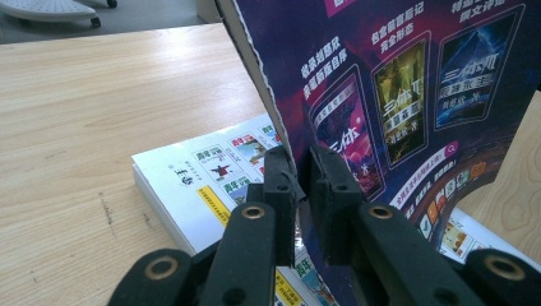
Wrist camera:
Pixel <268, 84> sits 3 inches from the camera.
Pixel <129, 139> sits 10 inches from the camera.
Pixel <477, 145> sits 8 inches from the camera.
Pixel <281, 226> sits 3 inches from the camera.
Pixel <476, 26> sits 5 inches from the camera.
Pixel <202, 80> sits 13 inches from the camera.
